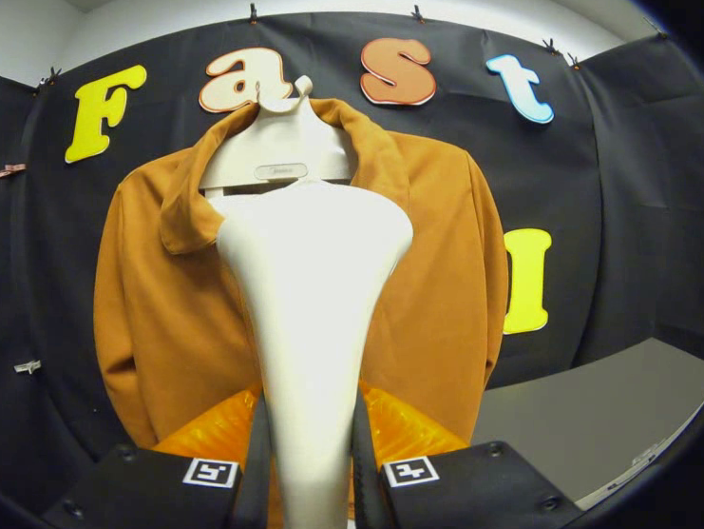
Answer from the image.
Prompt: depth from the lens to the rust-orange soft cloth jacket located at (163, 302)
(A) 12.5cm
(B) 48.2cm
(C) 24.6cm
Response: (C)

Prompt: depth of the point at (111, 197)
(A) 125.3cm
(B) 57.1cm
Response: (B)

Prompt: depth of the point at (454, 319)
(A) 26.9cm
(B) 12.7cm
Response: (A)

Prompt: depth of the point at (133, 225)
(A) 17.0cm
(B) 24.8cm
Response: (B)

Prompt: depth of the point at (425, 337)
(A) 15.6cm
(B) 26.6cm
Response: (B)

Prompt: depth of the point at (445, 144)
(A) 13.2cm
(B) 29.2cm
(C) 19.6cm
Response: (B)

